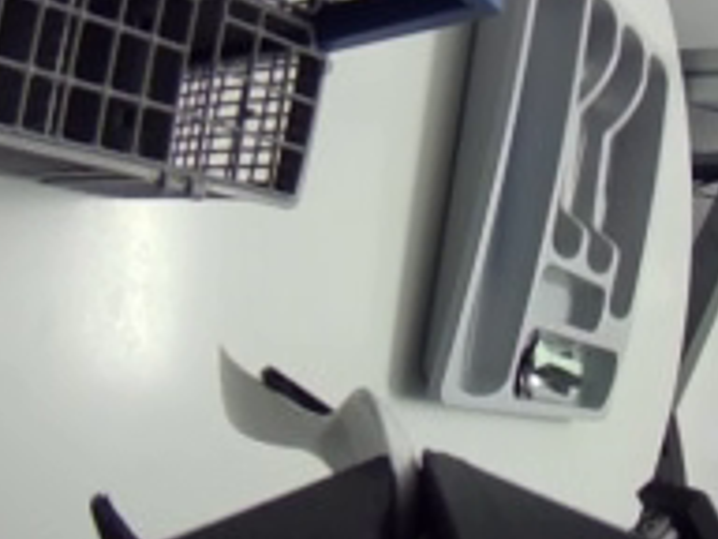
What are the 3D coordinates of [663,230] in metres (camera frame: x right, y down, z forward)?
(0.356, -0.046, 0.948)

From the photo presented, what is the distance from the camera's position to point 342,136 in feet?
1.713

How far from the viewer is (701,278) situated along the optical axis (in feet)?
4.167

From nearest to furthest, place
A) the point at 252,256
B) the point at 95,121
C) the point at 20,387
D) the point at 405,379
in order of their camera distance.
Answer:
the point at 95,121 < the point at 20,387 < the point at 252,256 < the point at 405,379

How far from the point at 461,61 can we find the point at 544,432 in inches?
13.53

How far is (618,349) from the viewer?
30.17 inches

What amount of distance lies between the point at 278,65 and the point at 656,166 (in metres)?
0.564

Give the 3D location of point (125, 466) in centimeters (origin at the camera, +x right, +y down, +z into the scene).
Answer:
(-11.9, 9.9, 41.1)

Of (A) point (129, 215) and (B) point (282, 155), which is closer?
(B) point (282, 155)

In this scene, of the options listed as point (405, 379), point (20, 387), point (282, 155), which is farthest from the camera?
point (405, 379)

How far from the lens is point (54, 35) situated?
246 mm

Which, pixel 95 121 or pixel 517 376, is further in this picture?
pixel 517 376

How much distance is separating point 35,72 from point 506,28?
0.425 m

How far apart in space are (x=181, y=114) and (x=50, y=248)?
125 millimetres

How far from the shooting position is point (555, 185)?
632 mm

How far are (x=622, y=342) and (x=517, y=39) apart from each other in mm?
328

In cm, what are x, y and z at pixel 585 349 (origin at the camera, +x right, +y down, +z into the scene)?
(21.1, 7.6, 77.3)

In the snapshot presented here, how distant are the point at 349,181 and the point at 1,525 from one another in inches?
11.51

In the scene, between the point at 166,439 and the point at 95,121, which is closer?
the point at 95,121

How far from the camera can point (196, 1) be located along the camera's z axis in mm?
281

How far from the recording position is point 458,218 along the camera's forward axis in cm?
59.3

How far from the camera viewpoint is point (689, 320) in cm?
118.8

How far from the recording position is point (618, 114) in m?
0.750
